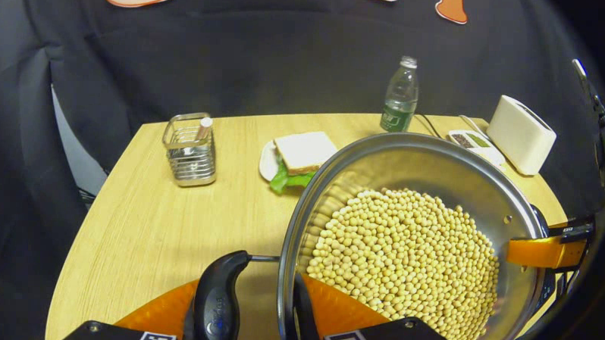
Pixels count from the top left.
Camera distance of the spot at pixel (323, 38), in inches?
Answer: Approximately 17 in.
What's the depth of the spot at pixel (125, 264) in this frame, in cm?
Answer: I'd estimate 17 cm.
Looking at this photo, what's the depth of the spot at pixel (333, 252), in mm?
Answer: Estimated at 187 mm.
